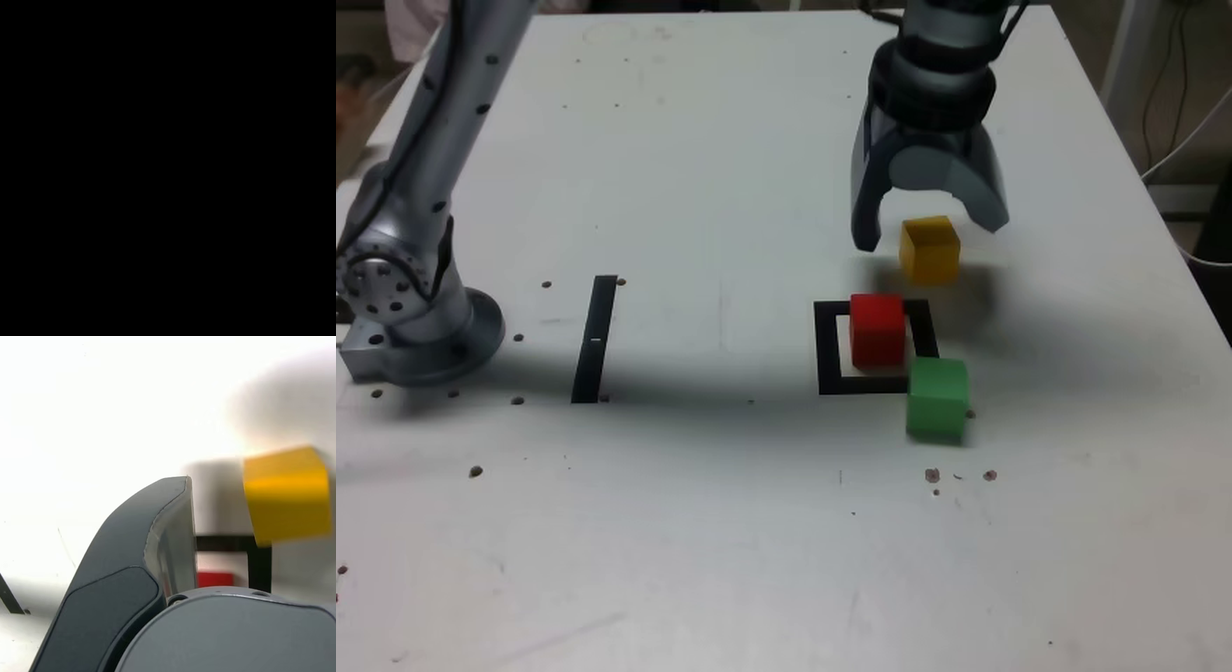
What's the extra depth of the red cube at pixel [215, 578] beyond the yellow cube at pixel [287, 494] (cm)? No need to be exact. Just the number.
9
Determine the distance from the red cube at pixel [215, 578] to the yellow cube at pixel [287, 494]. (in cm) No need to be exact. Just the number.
12
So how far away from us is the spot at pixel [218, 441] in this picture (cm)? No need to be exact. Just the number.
17
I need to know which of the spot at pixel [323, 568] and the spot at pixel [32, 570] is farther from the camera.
spot at pixel [32, 570]
